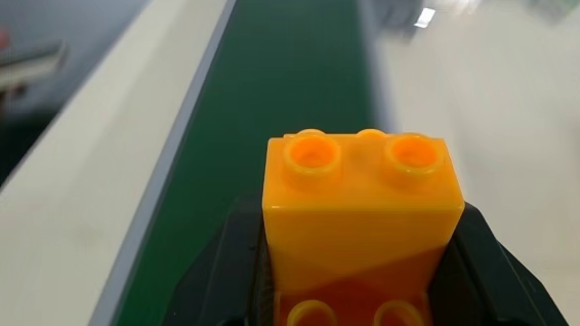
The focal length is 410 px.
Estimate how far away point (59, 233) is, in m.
0.218
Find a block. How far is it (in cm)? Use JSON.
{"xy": [358, 225], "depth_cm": 7.0}
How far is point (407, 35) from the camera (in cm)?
39.7
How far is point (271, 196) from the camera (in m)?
0.069
